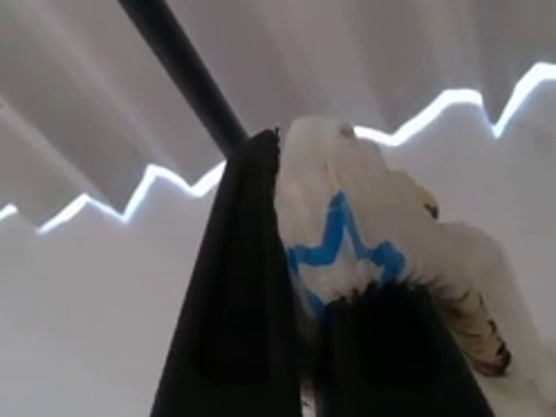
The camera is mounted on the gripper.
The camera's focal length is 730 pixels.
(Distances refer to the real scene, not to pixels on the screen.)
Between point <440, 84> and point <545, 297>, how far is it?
~1.4 ft
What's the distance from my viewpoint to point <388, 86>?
~4.3 ft
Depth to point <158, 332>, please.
~4.5 ft
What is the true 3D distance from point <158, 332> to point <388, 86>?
~2.1 ft
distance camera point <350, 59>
~4.1 ft
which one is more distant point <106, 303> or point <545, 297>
point <106, 303>
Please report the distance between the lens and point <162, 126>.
~4.5 ft
